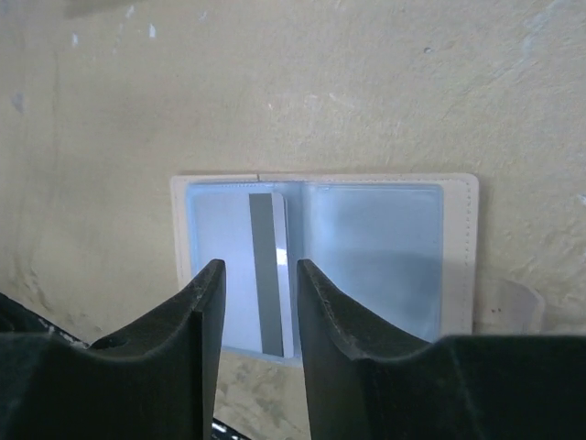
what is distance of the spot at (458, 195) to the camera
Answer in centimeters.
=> 16.6 cm.
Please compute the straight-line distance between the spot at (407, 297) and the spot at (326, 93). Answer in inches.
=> 3.9 in.
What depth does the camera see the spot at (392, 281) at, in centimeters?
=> 18.4 cm.
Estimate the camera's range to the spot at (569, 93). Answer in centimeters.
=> 14.6 cm.
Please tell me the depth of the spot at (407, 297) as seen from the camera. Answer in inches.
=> 7.2 in.
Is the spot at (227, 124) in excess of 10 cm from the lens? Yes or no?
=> Yes.
